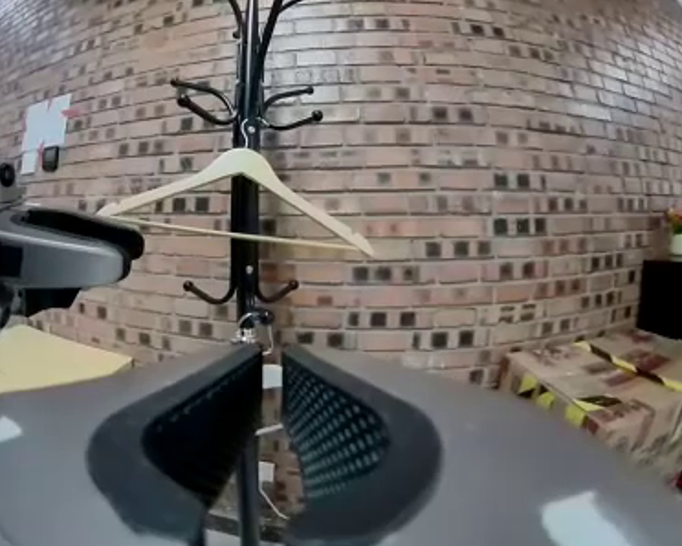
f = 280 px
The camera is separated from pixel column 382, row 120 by 66.6 cm.
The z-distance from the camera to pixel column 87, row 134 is 59.8 cm.
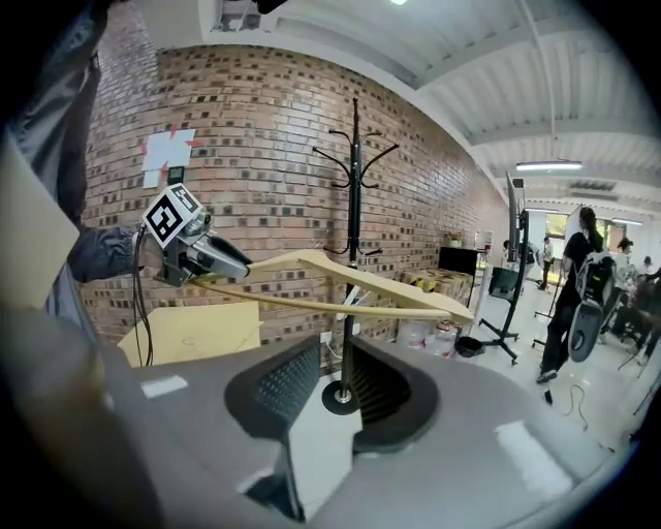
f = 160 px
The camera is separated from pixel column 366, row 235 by 103.3 cm.
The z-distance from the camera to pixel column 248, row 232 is 73.2 cm.
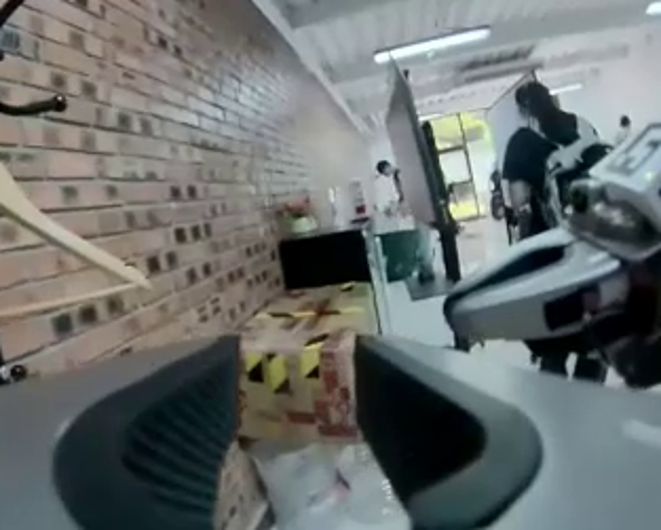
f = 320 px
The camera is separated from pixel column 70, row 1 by 39.9 cm.
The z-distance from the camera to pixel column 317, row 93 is 265.1 cm.
